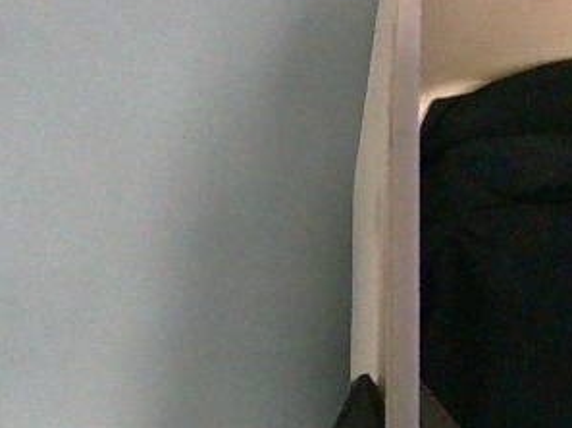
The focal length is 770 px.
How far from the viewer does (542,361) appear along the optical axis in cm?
26.3

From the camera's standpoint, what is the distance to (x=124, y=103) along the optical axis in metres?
0.33

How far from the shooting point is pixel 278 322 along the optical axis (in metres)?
0.31

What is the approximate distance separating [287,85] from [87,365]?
0.14m

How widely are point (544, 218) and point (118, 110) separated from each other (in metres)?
0.18

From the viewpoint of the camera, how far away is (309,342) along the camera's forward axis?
1.000 ft

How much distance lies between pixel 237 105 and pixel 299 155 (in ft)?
0.11

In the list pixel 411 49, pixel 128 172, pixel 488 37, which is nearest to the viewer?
pixel 411 49

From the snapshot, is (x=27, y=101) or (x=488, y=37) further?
(x=27, y=101)

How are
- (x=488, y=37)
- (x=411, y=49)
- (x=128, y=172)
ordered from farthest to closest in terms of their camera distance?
(x=128, y=172)
(x=488, y=37)
(x=411, y=49)

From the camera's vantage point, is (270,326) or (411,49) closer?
(411,49)

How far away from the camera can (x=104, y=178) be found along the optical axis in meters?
0.32

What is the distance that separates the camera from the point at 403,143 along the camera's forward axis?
3.33 inches

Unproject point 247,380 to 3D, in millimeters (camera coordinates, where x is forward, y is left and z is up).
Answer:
(303, 15, -66)

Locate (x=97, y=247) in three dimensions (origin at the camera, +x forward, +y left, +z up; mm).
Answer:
(316, 77, -14)

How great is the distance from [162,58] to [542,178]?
16.4 cm

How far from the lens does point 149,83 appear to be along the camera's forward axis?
0.33 meters

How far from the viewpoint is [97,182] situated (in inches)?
12.66

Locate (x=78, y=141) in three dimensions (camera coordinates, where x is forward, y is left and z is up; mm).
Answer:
(326, 87, 30)

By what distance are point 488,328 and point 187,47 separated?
0.17 meters

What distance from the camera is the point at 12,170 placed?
1.060 feet

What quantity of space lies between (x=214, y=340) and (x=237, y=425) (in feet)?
0.11

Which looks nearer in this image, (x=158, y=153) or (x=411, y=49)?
(x=411, y=49)
